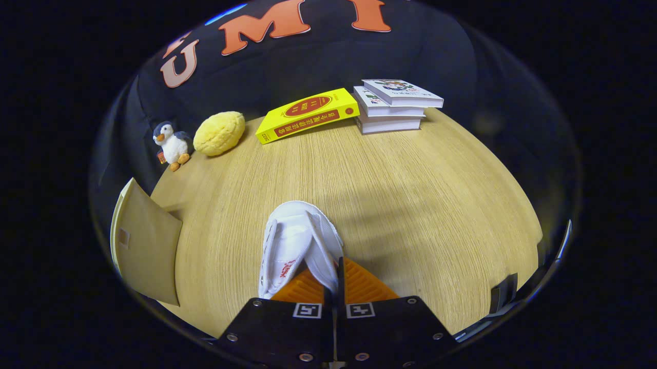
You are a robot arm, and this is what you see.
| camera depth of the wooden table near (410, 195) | 24.1 cm |
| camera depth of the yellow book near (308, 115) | 33.4 cm |
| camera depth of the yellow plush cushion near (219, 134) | 34.3 cm |
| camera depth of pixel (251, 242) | 22.4 cm |
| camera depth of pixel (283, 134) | 36.5 cm |
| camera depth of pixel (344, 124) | 38.4 cm |
